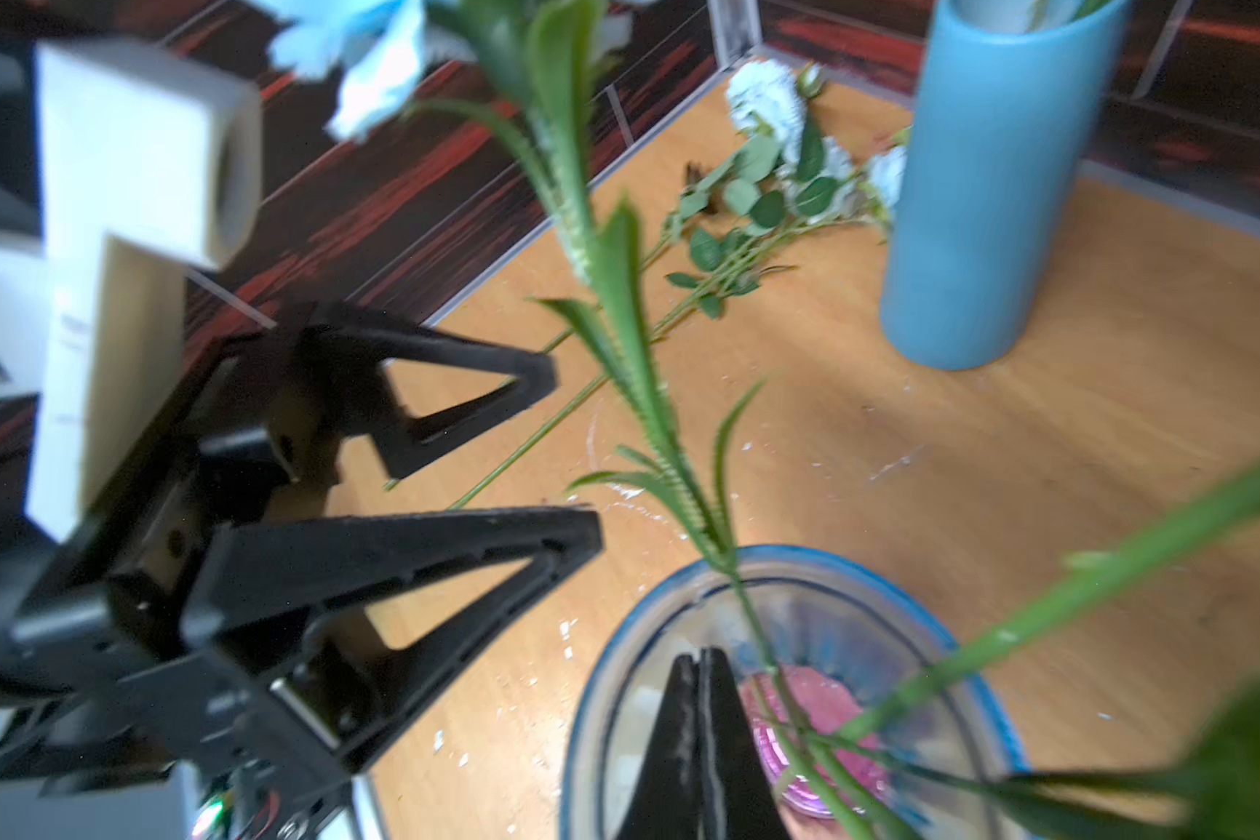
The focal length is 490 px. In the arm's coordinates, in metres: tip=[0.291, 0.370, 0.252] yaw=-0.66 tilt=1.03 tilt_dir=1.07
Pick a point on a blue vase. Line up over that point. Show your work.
Blue vase: pixel (1009, 99)
Where the gripper would land: (787, 707)
Gap right in the image ≈ 0.134 m
Gap up in the image ≈ 0.214 m
Image right, in the arm's axes = (cos(yaw), sin(yaw)) = (cos(-0.66), sin(-0.66)) = (0.790, -0.613)
Image up, in the arm's axes = (-sin(yaw), cos(yaw)) = (0.613, 0.790)
Move = gap right × image right + gap up × image up = 0.134 × (0.790, -0.613) + 0.214 × (0.613, 0.790) = (0.237, 0.087) m
Target = tip + move = (0.291, 0.370) + (0.237, 0.087) = (0.528, 0.457) m
Distance to move = √(0.237² + 0.087²) = 0.252 m
Lined up before moving (within 0.02 m)? 0.252 ≥ 0.02, so no
